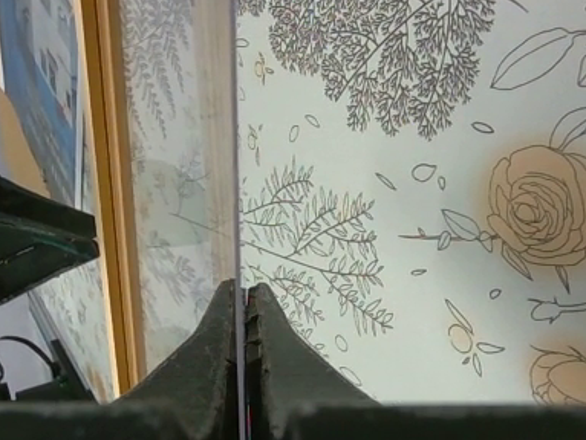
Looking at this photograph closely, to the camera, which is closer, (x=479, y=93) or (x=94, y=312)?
(x=479, y=93)

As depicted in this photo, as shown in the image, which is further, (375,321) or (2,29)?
(2,29)

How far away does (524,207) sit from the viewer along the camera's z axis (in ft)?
0.441

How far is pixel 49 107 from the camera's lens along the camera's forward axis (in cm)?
51.2

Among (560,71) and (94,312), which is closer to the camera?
(560,71)

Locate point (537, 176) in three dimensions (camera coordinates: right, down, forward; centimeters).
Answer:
(5.2, -0.9, 13.0)

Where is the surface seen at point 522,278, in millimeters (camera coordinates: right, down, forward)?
(52, 13, 138)

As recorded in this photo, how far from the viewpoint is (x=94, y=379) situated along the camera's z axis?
599 millimetres

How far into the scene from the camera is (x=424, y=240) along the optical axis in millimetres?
162

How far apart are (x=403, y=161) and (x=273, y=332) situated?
0.243 feet

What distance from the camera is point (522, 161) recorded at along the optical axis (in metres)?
0.132

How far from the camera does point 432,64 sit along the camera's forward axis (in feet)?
0.485

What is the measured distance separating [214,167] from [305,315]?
0.081 metres

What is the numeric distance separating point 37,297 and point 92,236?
522 millimetres

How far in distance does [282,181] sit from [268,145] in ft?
0.048

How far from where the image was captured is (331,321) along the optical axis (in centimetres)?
20.7

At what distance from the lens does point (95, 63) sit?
335 mm

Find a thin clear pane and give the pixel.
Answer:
[172,84]
